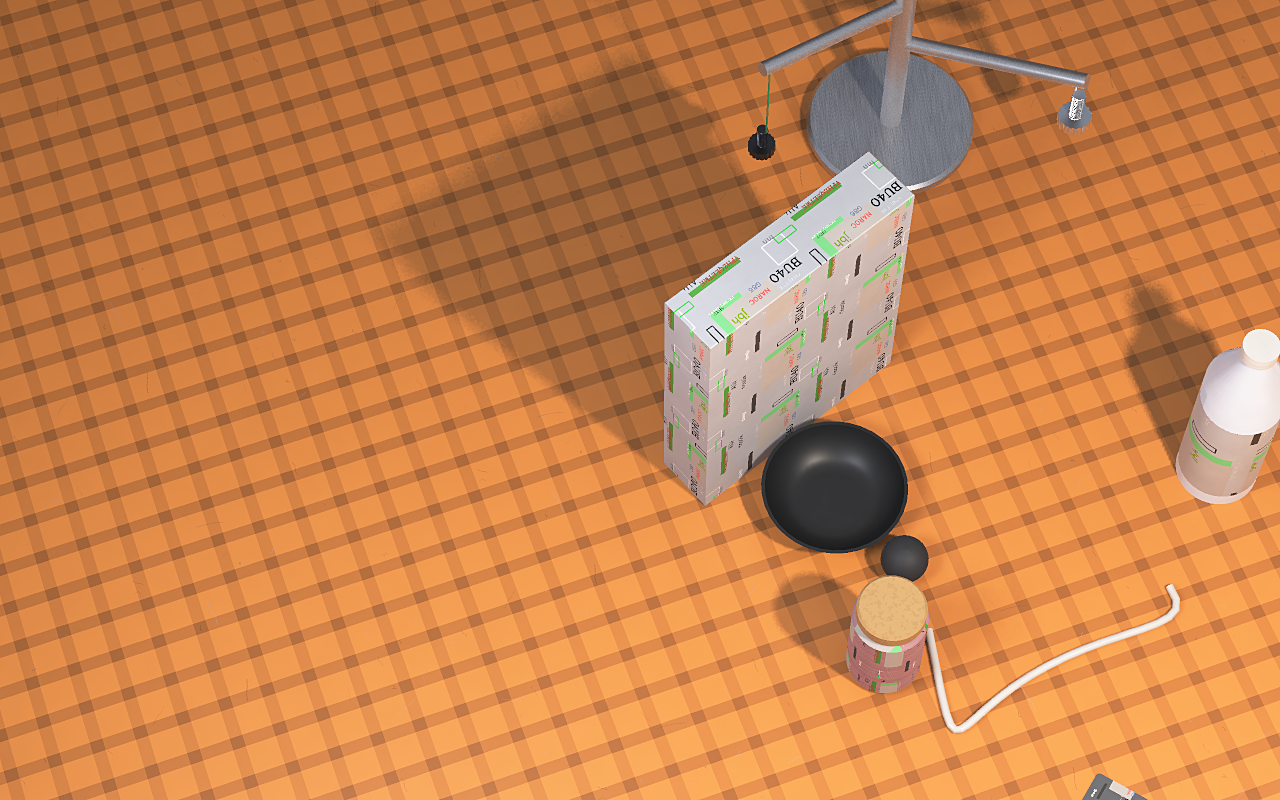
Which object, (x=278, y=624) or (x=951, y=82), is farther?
(x=951, y=82)

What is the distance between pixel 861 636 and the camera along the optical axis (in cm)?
236.9

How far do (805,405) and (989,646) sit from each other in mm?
254

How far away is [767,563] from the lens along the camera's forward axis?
8.204ft

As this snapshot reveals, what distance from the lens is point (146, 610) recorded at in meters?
2.484

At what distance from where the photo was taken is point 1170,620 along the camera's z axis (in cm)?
247.1

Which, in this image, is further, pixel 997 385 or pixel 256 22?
pixel 256 22

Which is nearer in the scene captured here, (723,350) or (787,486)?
(723,350)

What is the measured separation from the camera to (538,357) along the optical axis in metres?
2.592

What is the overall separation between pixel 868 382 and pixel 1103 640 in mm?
306

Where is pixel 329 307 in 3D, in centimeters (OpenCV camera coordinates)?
(-27.2, -8.1, 261.6)

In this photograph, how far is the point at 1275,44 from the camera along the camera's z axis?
8.982 ft

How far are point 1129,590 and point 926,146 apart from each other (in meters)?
0.453

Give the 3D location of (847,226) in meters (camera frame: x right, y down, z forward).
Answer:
(0.161, -0.135, 2.327)

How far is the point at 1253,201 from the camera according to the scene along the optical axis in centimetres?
266.1

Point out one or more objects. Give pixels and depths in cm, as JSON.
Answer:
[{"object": "ball", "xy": [904, 557], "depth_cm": 246.0}, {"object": "bowl", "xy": [834, 487], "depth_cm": 252.8}]

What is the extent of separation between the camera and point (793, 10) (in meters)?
2.758

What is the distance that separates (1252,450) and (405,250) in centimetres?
75.6
